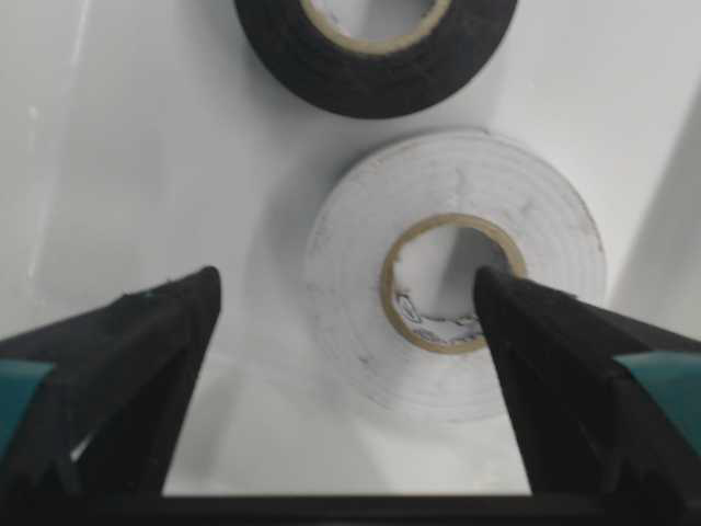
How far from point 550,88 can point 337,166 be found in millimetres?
60

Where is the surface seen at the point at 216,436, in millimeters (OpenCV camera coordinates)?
(-37, 53, 207)

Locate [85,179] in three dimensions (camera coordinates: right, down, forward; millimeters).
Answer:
(-71, -22, 193)

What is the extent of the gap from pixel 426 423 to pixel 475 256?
2.05 inches

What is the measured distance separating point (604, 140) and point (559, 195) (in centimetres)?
1.9

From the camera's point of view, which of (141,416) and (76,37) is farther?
(76,37)

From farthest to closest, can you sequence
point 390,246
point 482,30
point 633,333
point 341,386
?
point 341,386 → point 390,246 → point 482,30 → point 633,333

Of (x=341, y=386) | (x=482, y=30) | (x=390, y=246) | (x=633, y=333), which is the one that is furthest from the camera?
(x=341, y=386)

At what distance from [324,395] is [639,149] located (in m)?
0.111

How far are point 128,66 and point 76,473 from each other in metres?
0.124

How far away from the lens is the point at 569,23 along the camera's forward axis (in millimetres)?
178

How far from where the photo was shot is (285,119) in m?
0.188

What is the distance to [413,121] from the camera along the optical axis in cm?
18.5

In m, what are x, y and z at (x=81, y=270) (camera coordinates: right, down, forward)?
(-0.074, 0.004, 0.200)

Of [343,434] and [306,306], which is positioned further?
[343,434]

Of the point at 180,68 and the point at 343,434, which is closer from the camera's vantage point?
the point at 180,68

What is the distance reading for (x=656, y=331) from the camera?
0.114m

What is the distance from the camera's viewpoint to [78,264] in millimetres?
199

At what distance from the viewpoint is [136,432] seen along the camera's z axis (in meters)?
0.130

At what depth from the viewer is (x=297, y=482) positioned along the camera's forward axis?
0.694 feet

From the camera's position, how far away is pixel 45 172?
192mm

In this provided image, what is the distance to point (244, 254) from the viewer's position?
0.197m
